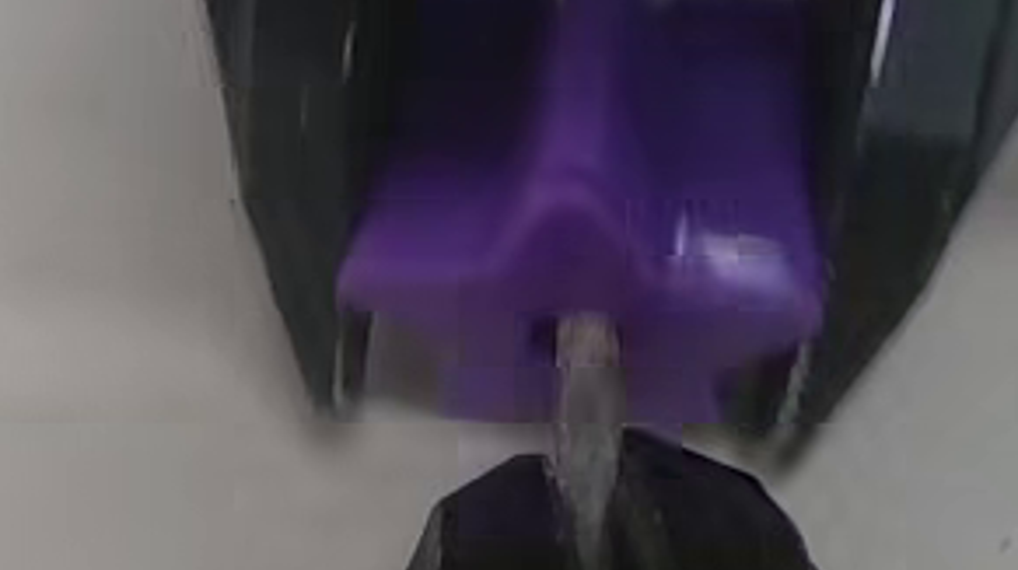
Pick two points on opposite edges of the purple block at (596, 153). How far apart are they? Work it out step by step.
True size ≈ 2.9 cm
Endpoints: (385, 144), (812, 163)
Apparent size = sqrt((812 - 385)^2 + (163 - 144)^2) = 427 px
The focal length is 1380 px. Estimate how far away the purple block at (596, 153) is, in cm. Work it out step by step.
Depth = focal length * true size / apparent size = 1380 * 2.9 / 427 = 9.4 cm
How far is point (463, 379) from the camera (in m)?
0.101
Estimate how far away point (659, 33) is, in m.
0.096
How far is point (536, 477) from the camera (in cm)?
8.2
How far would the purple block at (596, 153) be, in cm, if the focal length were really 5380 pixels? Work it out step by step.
Depth = focal length * true size / apparent size = 5380 * 2.9 / 427 = 36.5 cm
